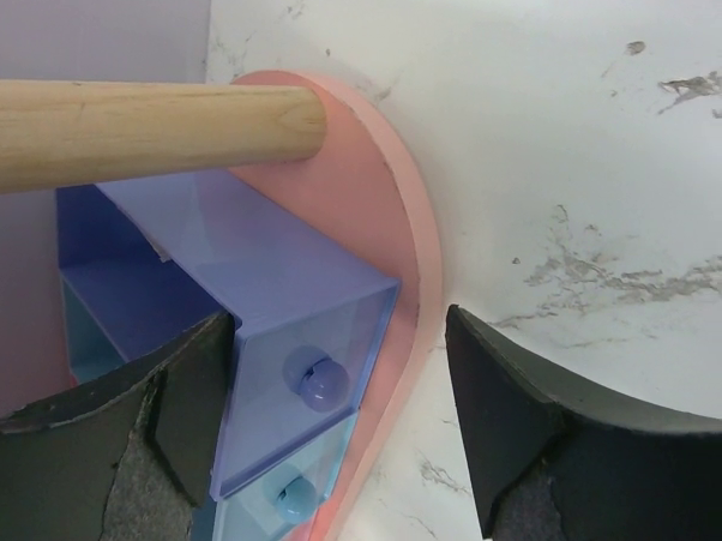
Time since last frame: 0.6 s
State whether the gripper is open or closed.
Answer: It is open.
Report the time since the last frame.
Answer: The time since the last frame is 0.6 s.
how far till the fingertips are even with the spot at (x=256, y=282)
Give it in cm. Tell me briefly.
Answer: Around 1.5 cm to go.
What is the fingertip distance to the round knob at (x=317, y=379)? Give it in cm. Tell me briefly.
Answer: 3.1 cm.
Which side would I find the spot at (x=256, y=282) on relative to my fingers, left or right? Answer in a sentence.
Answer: I'm going with left.
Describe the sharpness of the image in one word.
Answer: Soft
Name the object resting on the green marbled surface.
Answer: The marbled surface is white, not green.
